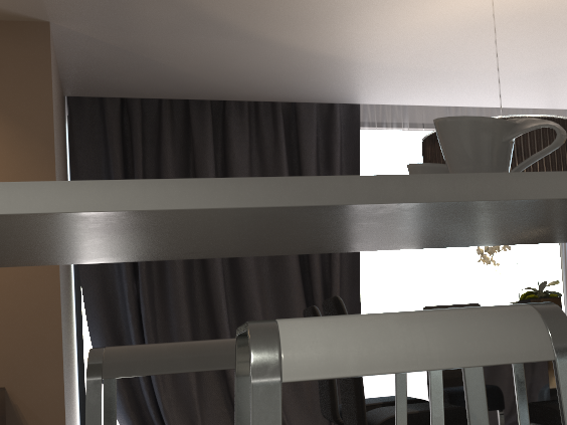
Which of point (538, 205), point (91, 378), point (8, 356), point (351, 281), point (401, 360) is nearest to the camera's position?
point (401, 360)

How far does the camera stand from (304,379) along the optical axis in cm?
87

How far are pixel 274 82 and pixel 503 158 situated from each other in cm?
462

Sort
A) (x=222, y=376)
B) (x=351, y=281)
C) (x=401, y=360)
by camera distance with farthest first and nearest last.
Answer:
1. (x=351, y=281)
2. (x=222, y=376)
3. (x=401, y=360)

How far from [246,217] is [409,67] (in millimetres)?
4551

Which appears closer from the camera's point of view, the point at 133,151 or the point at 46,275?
the point at 46,275

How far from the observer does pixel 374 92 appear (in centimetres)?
621

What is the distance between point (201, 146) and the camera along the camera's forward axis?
6.41 metres

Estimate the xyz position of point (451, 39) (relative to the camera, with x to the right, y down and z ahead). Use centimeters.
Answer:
(98, -101, 515)

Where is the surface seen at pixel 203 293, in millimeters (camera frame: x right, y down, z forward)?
(-544, 570, 6326)

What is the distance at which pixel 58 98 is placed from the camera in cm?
540

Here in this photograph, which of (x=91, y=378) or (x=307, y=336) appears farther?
(x=91, y=378)

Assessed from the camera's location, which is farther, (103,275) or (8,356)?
(103,275)

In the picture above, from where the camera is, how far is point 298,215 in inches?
51.1

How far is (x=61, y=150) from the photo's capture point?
18.0 feet

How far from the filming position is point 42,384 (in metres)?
4.54

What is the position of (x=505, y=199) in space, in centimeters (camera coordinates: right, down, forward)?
(32, -2, 124)

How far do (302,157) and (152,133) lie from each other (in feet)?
3.44

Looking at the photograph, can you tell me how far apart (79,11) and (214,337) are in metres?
2.47

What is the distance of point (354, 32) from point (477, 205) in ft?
12.7

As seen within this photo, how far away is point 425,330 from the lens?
902mm

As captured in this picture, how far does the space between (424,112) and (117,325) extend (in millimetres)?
2851

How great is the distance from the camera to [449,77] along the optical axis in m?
5.89
